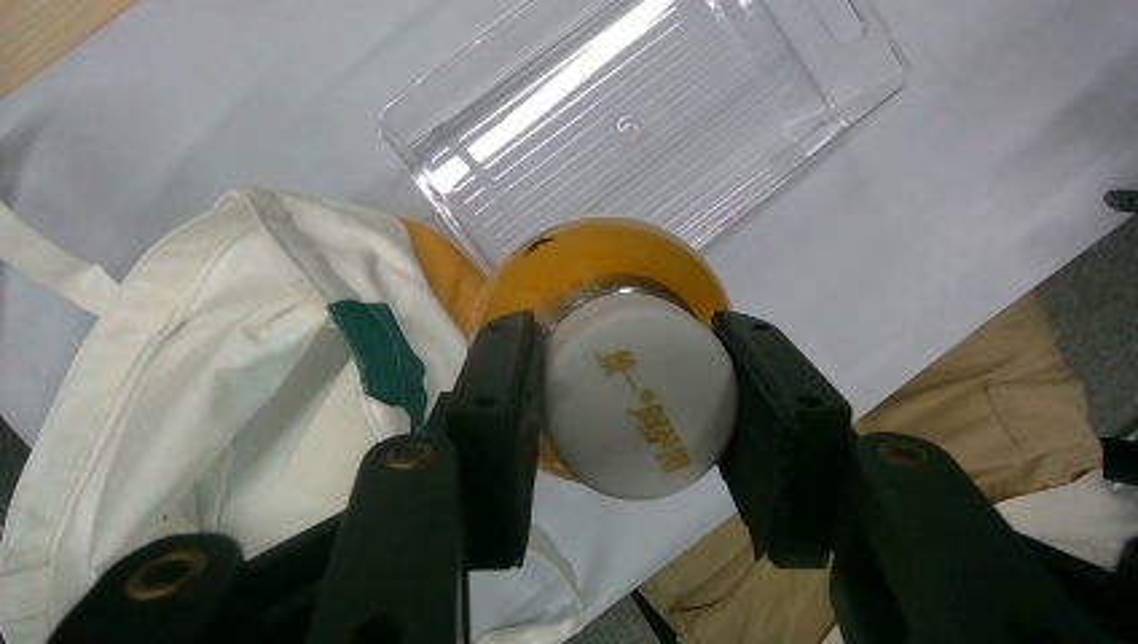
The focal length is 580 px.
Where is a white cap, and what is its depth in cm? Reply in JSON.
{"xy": [640, 395], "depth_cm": 8.9}
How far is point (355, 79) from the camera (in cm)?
36.1
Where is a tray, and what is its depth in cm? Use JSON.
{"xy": [642, 108], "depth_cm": 38.0}
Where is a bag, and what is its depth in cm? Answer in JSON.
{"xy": [202, 390], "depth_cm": 28.6}
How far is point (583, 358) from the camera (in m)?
0.088
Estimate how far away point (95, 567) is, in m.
0.290
